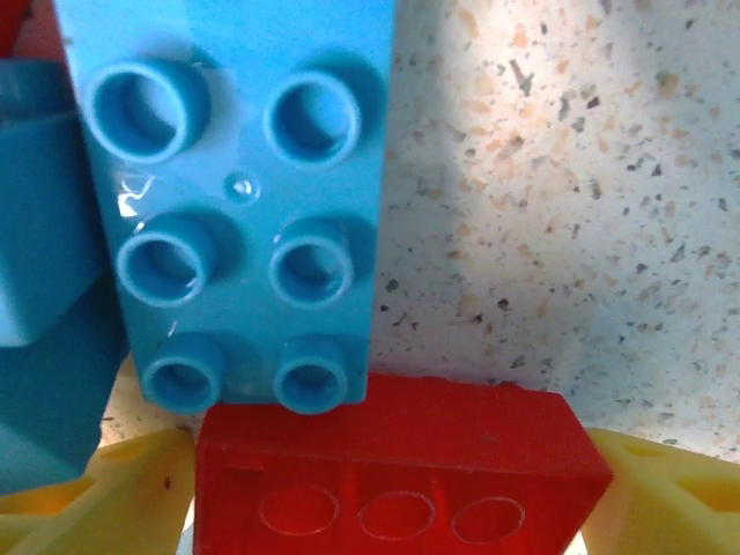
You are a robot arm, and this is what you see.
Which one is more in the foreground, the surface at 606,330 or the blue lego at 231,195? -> blue lego at 231,195
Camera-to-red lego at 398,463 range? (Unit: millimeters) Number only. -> 65
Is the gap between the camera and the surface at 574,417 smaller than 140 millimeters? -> Yes
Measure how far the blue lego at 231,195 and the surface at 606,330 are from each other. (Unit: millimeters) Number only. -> 74
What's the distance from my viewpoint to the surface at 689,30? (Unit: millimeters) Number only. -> 64
